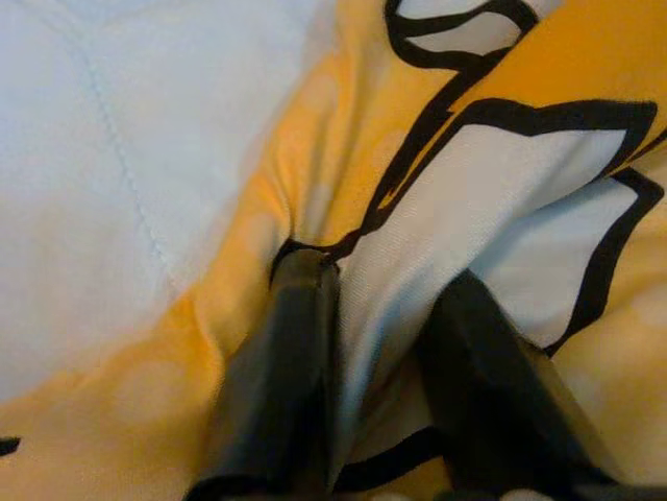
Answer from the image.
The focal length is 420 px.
Guess how far the spot at <101, 260> is from the lens. Give it in cm. No need to be exact. Digits only. -> 10
From where this photo was taken, how far away is the spot at <541, 101> (cm)? No need to be exact. Digits only. -> 7
Can you estimate how far the spot at <88, 20> is from the spot at <206, 24> (cm)? No need to be exact. Digits only. -> 3
how far between the spot at <541, 101> and the spot at <101, 260>
Give it in cm. No need to be exact. Digits only. -> 10
Find the depth of the spot at <406, 272>. Give it in cm. No need to be exact. Digits only. -> 7
